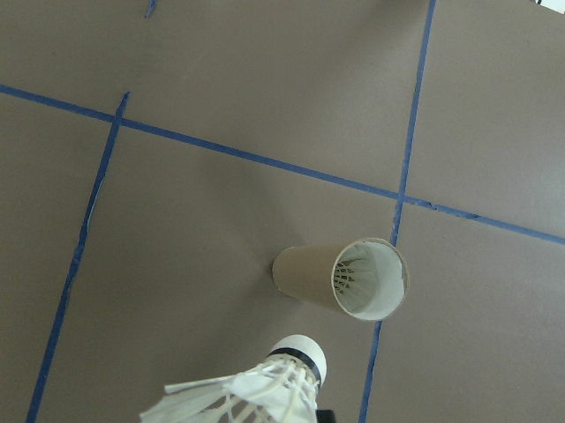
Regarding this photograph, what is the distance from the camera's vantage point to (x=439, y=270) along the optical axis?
0.591 m

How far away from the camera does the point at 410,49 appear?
0.616 meters

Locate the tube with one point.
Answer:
(351, 279)

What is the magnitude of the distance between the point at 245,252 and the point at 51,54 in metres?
0.336

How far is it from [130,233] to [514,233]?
1.796ft

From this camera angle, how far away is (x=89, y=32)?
0.512 metres

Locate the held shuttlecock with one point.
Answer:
[256,388]

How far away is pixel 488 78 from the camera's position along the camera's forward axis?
2.109 ft

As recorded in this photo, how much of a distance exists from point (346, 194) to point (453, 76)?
0.257 meters

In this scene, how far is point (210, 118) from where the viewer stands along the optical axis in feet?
1.762

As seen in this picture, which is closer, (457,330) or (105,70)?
(105,70)

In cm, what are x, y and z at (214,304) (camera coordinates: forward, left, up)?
(51.5, 8.4, -10.6)

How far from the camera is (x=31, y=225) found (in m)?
0.478

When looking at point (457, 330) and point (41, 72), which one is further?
point (457, 330)

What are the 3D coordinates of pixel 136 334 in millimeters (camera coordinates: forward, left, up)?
(491, 173, -137)

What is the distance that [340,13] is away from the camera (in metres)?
0.595

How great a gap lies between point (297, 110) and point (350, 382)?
0.369 meters

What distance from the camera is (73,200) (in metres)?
0.490
